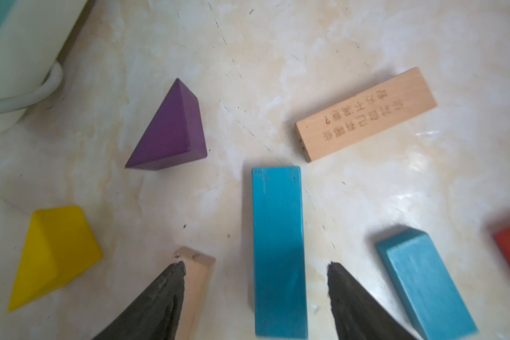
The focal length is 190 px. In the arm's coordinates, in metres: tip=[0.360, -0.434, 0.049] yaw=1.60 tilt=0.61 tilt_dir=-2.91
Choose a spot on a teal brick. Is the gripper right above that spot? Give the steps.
Teal brick: at (278, 252)
Going straight down, the gripper lands at: (254, 266)
Error right in the picture ≈ 0.013 m
Error up in the picture ≈ 0.008 m
Picture right, in the arm's axes = (cos(yaw), sin(yaw)) = (cos(1.60), sin(1.60)) = (-0.029, 1.000)
Picture up, in the arm's axes = (-sin(yaw), cos(yaw)) = (-1.000, -0.029)
Move = error right · picture right + error up · picture up = 0.013 · (-0.029, 1.000) + 0.008 · (-1.000, -0.029) = (-0.008, 0.013) m
Goal = tip + move = (0.360, -0.434) + (-0.008, 0.013) = (0.352, -0.421) m
Distance to move = √((-0.008)² + 0.013²) = 0.015 m
Lined up (within 0.02 m)? 0.015 < 0.02, so yes
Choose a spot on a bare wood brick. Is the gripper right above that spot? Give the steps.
Bare wood brick: at (198, 293)
Going straight down, the gripper lands at: (254, 266)
Error right in the picture ≈ -0.032 m
Error up in the picture ≈ -0.015 m
Picture right, in the arm's axes = (cos(yaw), sin(yaw)) = (cos(1.60), sin(1.60)) = (-0.029, 1.000)
Picture up, in the arm's axes = (-sin(yaw), cos(yaw)) = (-1.000, -0.029)
Move = error right · picture right + error up · picture up = -0.032 · (-0.029, 1.000) + (-0.015) · (-1.000, -0.029) = (0.016, -0.032) m
Goal = tip + move = (0.360, -0.434) + (0.016, -0.032) = (0.376, -0.466) m
Distance to move = √(0.016² + (-0.032)²) = 0.036 m
Lined up (within 0.02 m)? 0.036 ≥ 0.02, so no
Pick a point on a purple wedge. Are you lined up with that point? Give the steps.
Purple wedge: at (170, 131)
Going straight down, the gripper lands at: (254, 266)
Error right in the picture ≈ -0.044 m
Error up in the picture ≈ 0.069 m
Picture right, in the arm's axes = (cos(yaw), sin(yaw)) = (cos(1.60), sin(1.60)) = (-0.029, 1.000)
Picture up, in the arm's axes = (-sin(yaw), cos(yaw)) = (-1.000, -0.029)
Move = error right · picture right + error up · picture up = -0.044 · (-0.029, 1.000) + 0.069 · (-1.000, -0.029) = (-0.068, -0.046) m
Goal = tip + move = (0.360, -0.434) + (-0.068, -0.046) = (0.292, -0.480) m
Distance to move = √((-0.068)² + (-0.046)²) = 0.082 m
Lined up (within 0.02 m)? 0.082 ≥ 0.02, so no
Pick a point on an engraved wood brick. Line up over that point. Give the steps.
Engraved wood brick: at (365, 114)
Going straight down, the gripper lands at: (254, 266)
Error right in the picture ≈ 0.063 m
Error up in the picture ≈ 0.078 m
Picture right, in the arm's axes = (cos(yaw), sin(yaw)) = (cos(1.60), sin(1.60)) = (-0.029, 1.000)
Picture up, in the arm's axes = (-sin(yaw), cos(yaw)) = (-1.000, -0.029)
Move = error right · picture right + error up · picture up = 0.063 · (-0.029, 1.000) + 0.078 · (-1.000, -0.029) = (-0.080, 0.061) m
Goal = tip + move = (0.360, -0.434) + (-0.080, 0.061) = (0.280, -0.373) m
Distance to move = √((-0.080)² + 0.061²) = 0.101 m
Lined up to begin with (within 0.02 m)? 0.101 ≥ 0.02, so no
